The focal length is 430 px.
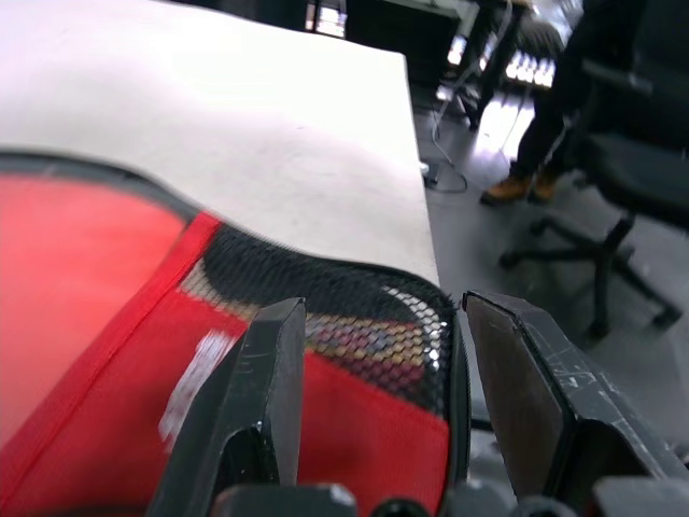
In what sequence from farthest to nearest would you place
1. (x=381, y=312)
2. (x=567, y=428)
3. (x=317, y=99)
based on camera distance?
(x=317, y=99)
(x=381, y=312)
(x=567, y=428)

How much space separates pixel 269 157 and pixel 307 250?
0.09m

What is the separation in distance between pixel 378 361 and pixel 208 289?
2.80 inches

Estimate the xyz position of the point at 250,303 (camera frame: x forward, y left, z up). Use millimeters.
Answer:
(165, 36, -17)

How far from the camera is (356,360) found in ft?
0.49

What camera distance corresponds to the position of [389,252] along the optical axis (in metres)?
0.21

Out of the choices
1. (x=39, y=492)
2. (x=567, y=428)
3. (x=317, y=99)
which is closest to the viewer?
(x=567, y=428)

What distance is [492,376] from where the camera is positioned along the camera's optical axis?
89 mm

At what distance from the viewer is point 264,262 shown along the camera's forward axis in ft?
0.60

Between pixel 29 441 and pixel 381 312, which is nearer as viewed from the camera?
pixel 29 441

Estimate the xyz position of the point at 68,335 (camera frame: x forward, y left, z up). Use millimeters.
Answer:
(137, 90, -25)

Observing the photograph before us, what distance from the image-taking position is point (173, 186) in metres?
0.21

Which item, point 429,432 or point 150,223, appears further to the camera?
point 150,223

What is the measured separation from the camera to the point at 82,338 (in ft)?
0.45

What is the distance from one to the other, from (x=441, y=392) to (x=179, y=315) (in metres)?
0.10

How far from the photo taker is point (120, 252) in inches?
6.54

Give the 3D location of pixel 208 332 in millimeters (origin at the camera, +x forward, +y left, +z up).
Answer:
(151, 48, -26)

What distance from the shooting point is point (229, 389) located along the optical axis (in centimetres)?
6.7

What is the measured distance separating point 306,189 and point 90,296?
0.412 feet

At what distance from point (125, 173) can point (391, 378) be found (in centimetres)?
16.0

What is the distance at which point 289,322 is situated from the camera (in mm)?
87

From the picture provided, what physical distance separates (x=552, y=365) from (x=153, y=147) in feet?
0.74

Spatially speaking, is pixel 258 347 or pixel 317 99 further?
pixel 317 99
